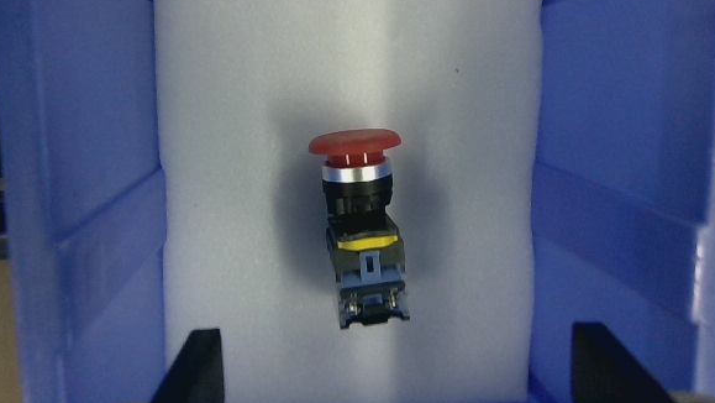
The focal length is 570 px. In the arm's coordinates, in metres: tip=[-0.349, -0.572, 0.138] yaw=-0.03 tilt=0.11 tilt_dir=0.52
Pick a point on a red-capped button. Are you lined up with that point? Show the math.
Red-capped button: pixel (350, 147)
Spot straight below the gripper: (364, 266)
Offset right in the picture ≈ -0.004 m
Offset up in the picture ≈ 0.049 m
Picture right, in the arm's axes = (cos(yaw), sin(yaw)) = (cos(-0.03), sin(-0.03)) = (1.000, -0.030)
Picture up, in the arm's axes = (-sin(yaw), cos(yaw)) = (0.030, 1.000)
Move = offset right * picture right + offset up * picture up = -0.004 * (1.000, -0.030) + 0.049 * (0.030, 1.000) = (-0.003, 0.049) m
New position = tip + move = (-0.349, -0.572) + (-0.003, 0.049) = (-0.352, -0.523) m
Distance to move = sqrt((-0.003)^2 + 0.049^2) = 0.049 m
Lined up (within 0.02 m)? 0.049 >= 0.02, so no
